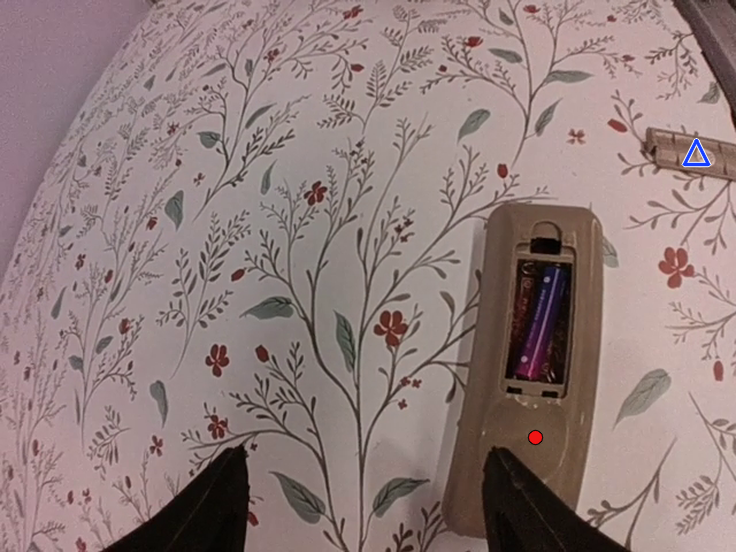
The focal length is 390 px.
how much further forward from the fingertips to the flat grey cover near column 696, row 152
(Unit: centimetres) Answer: 9.3 cm in the pointing direction.
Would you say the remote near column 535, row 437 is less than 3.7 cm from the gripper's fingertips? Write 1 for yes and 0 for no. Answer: 0
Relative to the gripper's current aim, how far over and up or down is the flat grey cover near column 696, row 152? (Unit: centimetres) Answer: It needs 16.7 cm right and 8.0 cm up.
